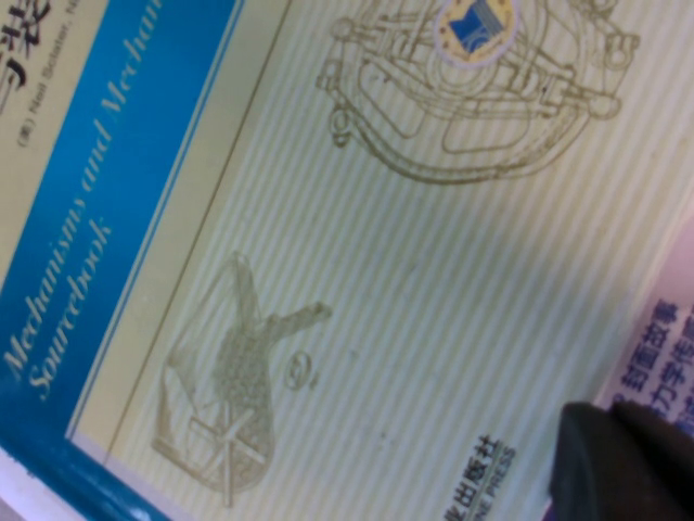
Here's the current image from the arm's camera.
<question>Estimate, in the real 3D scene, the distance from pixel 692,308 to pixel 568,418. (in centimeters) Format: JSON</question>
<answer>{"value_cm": 3.1}</answer>
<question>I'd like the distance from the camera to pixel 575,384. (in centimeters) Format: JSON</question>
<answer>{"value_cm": 12.4}</answer>
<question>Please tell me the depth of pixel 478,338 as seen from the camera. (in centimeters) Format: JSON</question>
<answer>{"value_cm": 13.0}</answer>
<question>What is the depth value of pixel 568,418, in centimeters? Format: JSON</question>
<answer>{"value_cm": 11.2}</answer>
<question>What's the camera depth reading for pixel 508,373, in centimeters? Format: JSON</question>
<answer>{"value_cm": 12.8}</answer>
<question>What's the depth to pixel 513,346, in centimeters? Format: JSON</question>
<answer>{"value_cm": 12.8}</answer>
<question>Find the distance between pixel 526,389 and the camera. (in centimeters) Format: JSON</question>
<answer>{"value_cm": 12.6}</answer>
